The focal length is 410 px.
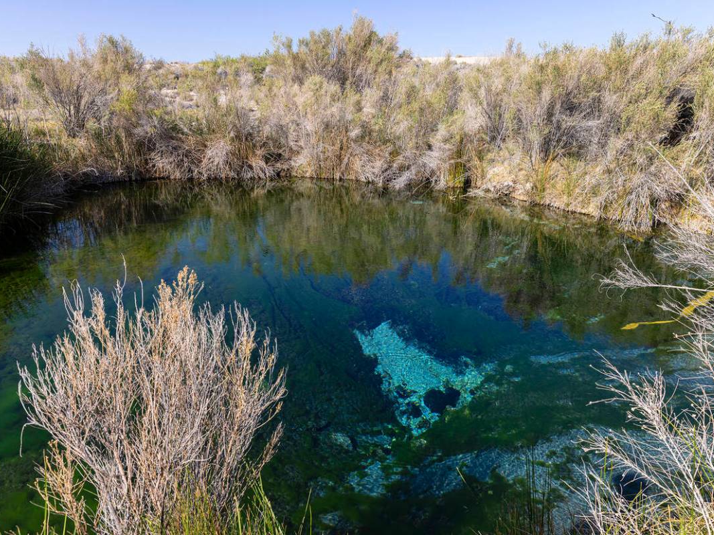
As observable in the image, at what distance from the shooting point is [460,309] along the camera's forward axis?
5825 millimetres

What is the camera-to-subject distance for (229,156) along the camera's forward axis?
44.0 ft

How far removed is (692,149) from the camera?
24.9ft

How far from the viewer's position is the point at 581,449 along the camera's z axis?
3390mm

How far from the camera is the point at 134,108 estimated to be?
41.0 ft

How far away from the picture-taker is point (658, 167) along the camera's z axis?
799cm

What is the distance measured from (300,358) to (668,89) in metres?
9.49

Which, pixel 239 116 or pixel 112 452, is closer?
pixel 112 452

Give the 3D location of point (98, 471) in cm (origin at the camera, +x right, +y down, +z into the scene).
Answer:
(-112, 89, 178)

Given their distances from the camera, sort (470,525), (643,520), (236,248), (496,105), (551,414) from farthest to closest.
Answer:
(496,105) > (236,248) > (551,414) > (470,525) > (643,520)

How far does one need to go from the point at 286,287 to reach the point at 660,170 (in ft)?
24.8

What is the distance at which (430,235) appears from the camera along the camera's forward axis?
897 centimetres

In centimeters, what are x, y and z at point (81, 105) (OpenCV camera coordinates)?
(-793, -467, 1185)

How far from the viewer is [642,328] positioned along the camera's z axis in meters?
5.23

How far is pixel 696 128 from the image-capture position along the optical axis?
799cm

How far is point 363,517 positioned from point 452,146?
10.9m

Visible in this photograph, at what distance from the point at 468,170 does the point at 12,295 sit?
11.0m

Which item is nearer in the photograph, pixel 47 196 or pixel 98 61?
pixel 47 196

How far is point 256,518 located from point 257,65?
24.3 m

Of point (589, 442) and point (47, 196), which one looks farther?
point (47, 196)

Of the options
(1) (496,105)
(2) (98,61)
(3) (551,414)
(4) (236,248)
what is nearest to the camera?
(3) (551,414)

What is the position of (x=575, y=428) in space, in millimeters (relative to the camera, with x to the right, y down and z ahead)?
(1960, 1444, 3643)

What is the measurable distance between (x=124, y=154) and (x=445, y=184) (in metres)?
9.93
